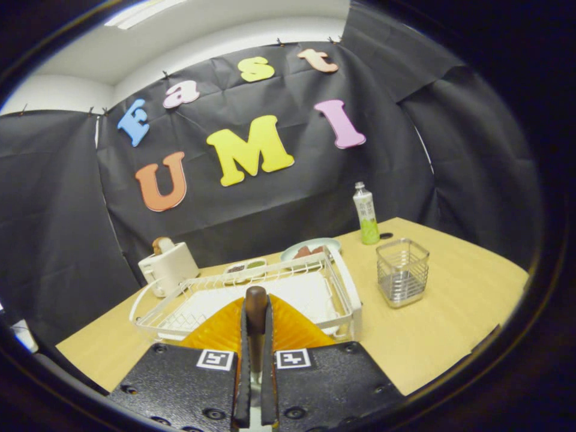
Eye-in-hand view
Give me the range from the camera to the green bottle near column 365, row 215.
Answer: Around 56.7 centimetres.
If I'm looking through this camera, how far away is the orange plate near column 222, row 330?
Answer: Around 8.7 centimetres.
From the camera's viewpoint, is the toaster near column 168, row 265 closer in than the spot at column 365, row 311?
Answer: No.
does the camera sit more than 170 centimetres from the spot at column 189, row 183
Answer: No.
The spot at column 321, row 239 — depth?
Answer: Around 72.3 centimetres.
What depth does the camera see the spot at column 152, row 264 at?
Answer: Around 48.0 centimetres.
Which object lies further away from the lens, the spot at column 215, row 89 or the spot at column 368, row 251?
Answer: The spot at column 215, row 89.
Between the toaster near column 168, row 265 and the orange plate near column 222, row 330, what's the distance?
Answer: Around 55.6 centimetres.
